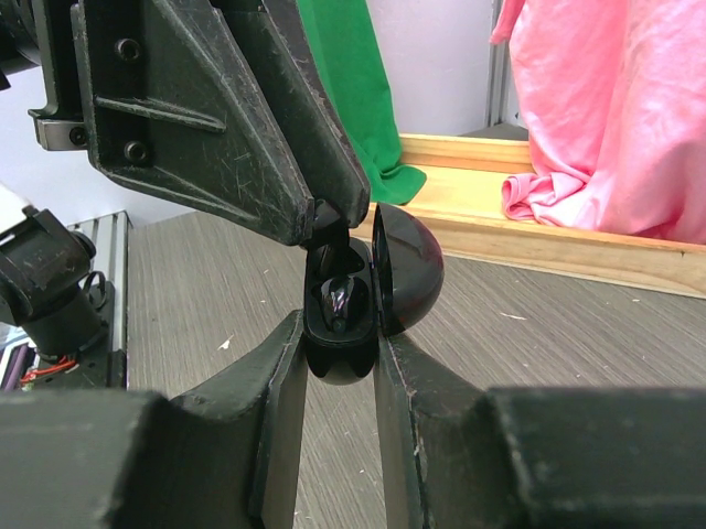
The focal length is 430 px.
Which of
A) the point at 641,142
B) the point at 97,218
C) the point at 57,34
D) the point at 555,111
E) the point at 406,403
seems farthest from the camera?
the point at 97,218

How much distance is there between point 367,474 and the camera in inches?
12.60

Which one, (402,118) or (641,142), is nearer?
(641,142)

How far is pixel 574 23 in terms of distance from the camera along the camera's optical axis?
18.86 inches

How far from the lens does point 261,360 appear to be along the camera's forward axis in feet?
0.326

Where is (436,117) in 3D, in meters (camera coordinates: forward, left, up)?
(0.834, -0.172, 0.294)

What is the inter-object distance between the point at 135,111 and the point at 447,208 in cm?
50.8

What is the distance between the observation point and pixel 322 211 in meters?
0.119

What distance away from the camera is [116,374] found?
0.424 metres

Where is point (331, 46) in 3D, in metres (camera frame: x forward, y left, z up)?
(0.568, 0.021, 0.294)

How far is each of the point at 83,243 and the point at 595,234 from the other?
1.662 feet

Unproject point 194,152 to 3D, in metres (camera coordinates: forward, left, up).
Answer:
(0.126, 0.044, 0.034)

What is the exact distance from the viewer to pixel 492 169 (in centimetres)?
65.8

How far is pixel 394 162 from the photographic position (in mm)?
671

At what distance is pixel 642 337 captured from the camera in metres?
0.389

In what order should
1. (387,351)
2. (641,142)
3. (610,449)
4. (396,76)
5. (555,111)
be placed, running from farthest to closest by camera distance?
(396,76) > (555,111) > (641,142) > (387,351) > (610,449)

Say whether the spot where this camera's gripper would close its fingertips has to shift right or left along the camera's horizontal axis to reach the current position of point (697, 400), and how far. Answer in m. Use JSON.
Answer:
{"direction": "right", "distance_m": 0.029}

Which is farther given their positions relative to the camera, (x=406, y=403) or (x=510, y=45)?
(x=510, y=45)

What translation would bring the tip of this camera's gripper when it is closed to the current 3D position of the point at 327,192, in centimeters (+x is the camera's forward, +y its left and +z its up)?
(-2.4, 0.4, 4.0)

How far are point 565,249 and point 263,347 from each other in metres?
0.422

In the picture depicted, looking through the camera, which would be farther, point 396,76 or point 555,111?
point 396,76

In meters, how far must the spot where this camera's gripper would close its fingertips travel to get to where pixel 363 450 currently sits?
0.223

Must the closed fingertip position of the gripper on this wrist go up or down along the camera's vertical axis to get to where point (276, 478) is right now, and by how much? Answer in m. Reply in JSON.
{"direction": "down", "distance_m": 0.023}

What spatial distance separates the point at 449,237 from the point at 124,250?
1.469ft

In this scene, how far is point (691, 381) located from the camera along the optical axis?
34.9 centimetres

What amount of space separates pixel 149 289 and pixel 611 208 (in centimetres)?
52.8

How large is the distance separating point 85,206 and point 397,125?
0.554 meters
